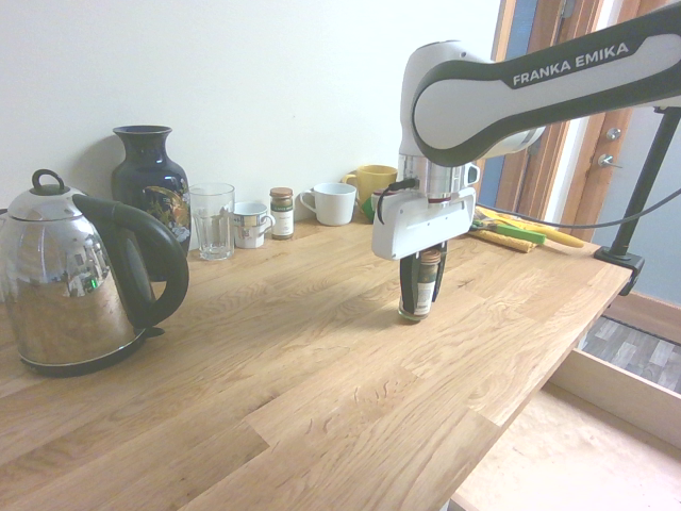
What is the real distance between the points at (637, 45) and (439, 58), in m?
0.220
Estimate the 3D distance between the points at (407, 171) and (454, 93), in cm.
16.5
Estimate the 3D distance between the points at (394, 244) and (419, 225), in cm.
5.4
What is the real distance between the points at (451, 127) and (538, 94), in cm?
7.6
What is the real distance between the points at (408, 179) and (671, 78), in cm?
28.5
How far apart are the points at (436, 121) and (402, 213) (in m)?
0.143
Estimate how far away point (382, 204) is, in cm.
50.8
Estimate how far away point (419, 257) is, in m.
0.579
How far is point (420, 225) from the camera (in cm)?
54.9
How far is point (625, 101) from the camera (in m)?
0.315
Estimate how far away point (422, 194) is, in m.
0.540
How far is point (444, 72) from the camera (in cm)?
38.9
